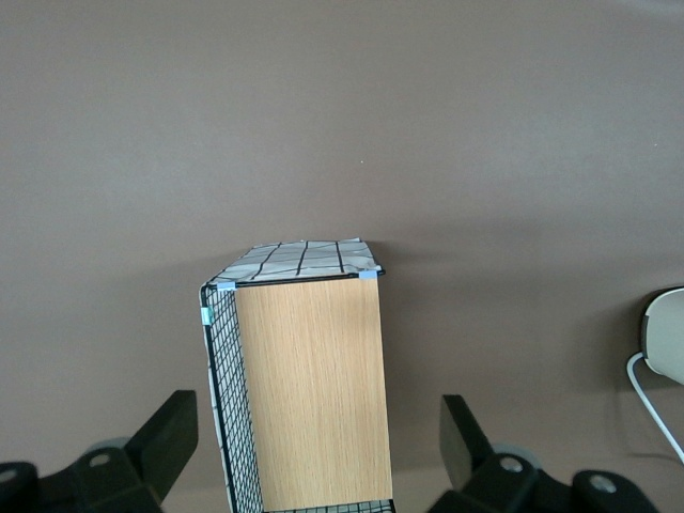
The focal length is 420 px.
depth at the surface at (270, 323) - 0.392 m
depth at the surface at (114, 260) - 0.561 m
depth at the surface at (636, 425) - 0.619 m
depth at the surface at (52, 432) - 0.592 m
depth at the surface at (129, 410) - 0.591 m
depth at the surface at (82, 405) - 0.587 m
